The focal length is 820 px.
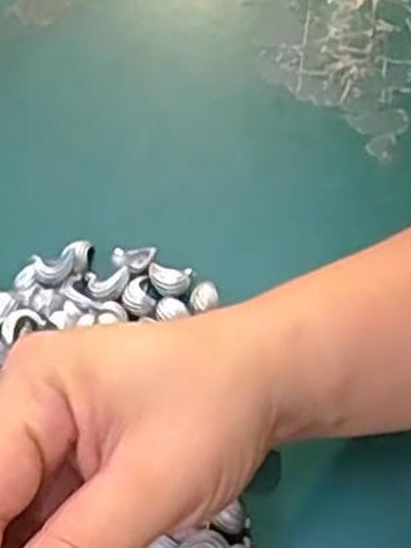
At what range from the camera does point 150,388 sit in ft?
0.711

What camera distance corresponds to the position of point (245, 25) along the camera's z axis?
441mm

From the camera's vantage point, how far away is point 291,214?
378mm

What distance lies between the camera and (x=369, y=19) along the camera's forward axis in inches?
17.10

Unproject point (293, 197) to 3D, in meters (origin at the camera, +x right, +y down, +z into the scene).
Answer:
(0.041, -0.036, 0.383)

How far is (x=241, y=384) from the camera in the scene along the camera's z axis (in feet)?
0.745

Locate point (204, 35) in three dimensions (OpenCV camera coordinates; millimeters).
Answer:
(0, -130, 441)

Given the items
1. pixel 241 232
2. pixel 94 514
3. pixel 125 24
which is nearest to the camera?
pixel 94 514

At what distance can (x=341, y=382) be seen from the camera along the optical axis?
9.92 inches

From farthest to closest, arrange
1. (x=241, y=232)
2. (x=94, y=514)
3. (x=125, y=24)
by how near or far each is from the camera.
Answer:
(x=125, y=24) > (x=241, y=232) > (x=94, y=514)

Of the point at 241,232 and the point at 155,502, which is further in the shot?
the point at 241,232

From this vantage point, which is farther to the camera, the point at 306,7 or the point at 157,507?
the point at 306,7

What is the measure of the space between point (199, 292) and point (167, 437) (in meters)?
0.135

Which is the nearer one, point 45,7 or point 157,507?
point 157,507

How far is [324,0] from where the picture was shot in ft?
1.467

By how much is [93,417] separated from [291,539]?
116 millimetres

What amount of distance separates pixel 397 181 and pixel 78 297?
156mm

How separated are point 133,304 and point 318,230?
0.093 meters

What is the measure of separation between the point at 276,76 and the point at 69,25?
0.396 ft

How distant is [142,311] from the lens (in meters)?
0.343

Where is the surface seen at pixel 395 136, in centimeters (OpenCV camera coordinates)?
(9.2, -6.7, 39.4)

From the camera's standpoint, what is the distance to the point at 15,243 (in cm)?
37.9

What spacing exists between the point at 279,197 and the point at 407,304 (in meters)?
0.134
